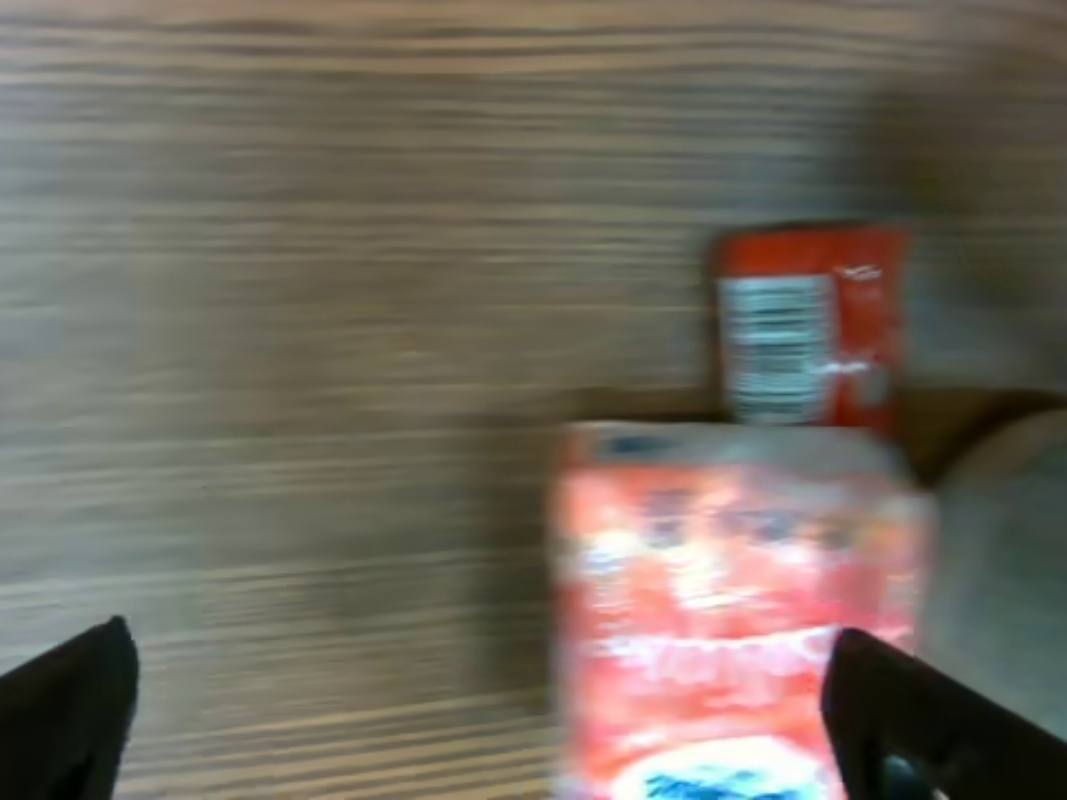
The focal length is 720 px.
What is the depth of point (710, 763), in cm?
12.0
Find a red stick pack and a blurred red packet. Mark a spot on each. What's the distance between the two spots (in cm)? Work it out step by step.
Red stick pack: at (803, 323), depth: about 12.4 cm
Blurred red packet: at (736, 601), depth: about 11.4 cm
Difference across the image: about 4.7 cm
Depth difference = 12.4 - 11.4 = 1.0 cm
Distance = sqrt(difference across the image^2 + depth difference^2) = sqrt(4.7^2 + 1.0^2) = 4.8 cm
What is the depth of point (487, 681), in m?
0.148
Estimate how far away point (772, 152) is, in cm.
12.3
